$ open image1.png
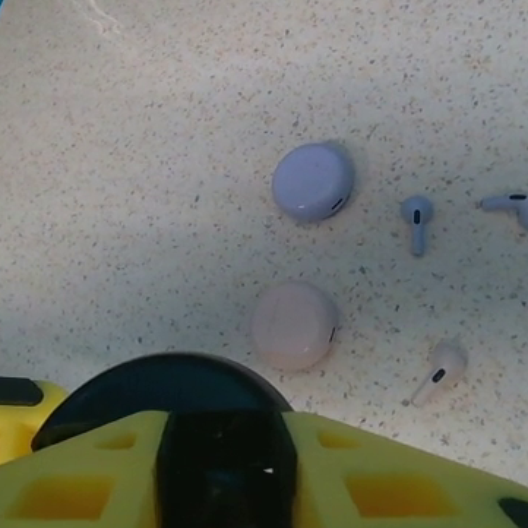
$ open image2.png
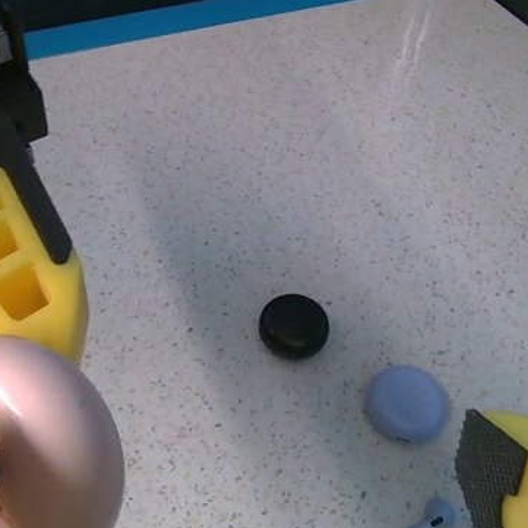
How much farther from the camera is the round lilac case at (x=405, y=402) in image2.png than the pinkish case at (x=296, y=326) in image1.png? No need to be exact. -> 0.05 m
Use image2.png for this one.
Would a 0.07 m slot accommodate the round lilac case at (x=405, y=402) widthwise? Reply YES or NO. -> YES
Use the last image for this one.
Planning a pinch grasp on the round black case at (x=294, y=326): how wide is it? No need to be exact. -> about 0.05 m
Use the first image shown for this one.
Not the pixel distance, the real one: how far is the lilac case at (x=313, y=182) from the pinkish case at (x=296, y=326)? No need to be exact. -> about 0.09 m
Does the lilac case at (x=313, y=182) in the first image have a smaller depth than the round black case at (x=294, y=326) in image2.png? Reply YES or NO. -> YES
